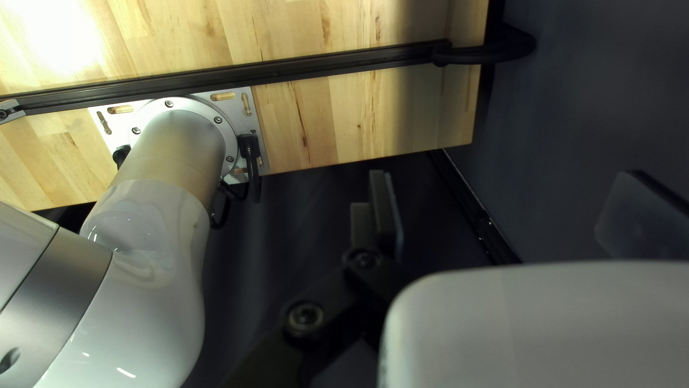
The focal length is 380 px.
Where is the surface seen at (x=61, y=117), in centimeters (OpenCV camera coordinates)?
(-32.5, -8.6, 44.3)

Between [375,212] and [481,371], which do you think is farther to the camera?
[375,212]

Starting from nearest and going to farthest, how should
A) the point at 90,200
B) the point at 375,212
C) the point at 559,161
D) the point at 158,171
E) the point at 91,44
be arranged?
1. the point at 375,212
2. the point at 158,171
3. the point at 91,44
4. the point at 559,161
5. the point at 90,200

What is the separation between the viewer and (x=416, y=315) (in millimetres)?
71

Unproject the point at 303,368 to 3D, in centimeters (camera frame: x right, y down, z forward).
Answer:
(-0.9, 4.0, 8.5)

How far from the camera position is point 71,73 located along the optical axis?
0.418 metres

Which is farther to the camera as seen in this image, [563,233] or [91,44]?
[563,233]

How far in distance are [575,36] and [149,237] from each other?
1.495ft

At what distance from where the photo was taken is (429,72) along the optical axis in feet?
1.523

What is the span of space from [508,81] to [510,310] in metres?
0.525

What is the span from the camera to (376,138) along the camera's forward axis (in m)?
0.510

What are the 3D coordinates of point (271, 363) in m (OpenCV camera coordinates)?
(-0.016, 0.038, 0.085)

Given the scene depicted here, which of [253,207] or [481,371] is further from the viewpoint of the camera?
[253,207]

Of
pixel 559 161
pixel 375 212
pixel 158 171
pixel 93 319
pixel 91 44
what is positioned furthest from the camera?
pixel 559 161

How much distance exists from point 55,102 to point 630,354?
20.90 inches

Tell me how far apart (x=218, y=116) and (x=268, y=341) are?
0.406 m

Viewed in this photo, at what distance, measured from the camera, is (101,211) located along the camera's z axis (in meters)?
0.318

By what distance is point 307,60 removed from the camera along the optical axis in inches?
17.21

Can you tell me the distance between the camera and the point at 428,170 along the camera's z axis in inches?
32.32

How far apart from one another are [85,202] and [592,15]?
67.9 centimetres

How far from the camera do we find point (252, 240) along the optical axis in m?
0.690

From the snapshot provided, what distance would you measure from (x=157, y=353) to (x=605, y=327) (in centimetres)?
25.7

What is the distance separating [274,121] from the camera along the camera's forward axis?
47.7cm
